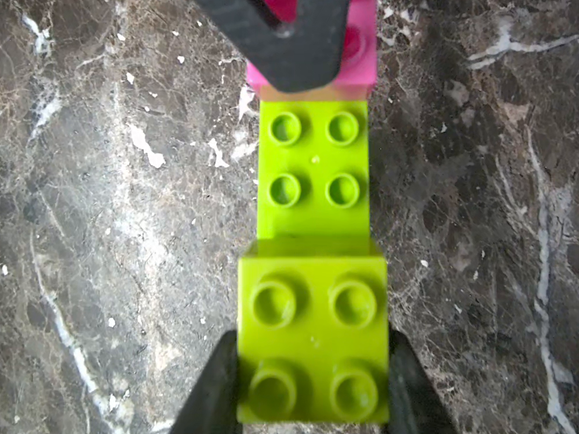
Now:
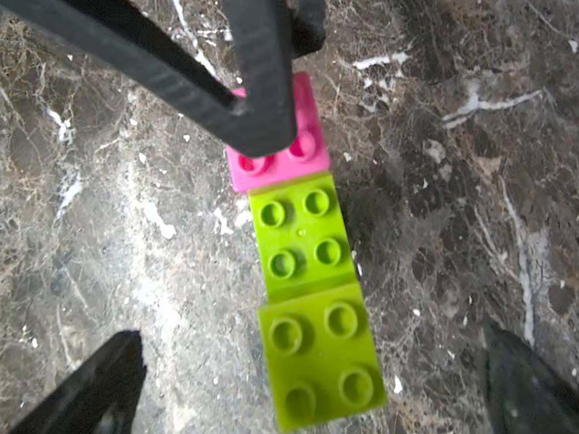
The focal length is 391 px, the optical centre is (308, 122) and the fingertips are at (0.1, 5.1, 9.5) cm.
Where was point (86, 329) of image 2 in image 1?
[62, 259]
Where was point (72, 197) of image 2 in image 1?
[49, 116]
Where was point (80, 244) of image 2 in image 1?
[57, 168]
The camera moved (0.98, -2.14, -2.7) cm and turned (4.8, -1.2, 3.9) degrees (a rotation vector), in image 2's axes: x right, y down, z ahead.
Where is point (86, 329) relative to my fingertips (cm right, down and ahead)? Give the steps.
Match in image 1: (62, 259)
Lens distortion: small, but non-square pixels can throw off triangulation
Depth: about 25.5 cm
Right of the camera: about -14.5 cm
Down from the camera: about 12.6 cm
Offset = (right, down, depth) - fingertips = (-14.5, 12.6, 25.5) - (0.1, 5.1, 9.5) = (-14.6, 7.5, 16.0) cm
If I closed now, would that point be between the fingertips? no
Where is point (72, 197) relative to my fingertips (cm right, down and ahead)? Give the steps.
Match in image 1: (49, 116)
Lens distortion: small, but non-square pixels can throw off triangulation
Depth: about 27.4 cm
Right of the camera: about -16.6 cm
Down from the camera: about 4.9 cm
Offset = (right, down, depth) - fingertips = (-16.6, 4.9, 27.4) - (0.1, 5.1, 9.5) = (-16.7, -0.2, 17.9) cm
If I closed now, would that point be between the fingertips? no
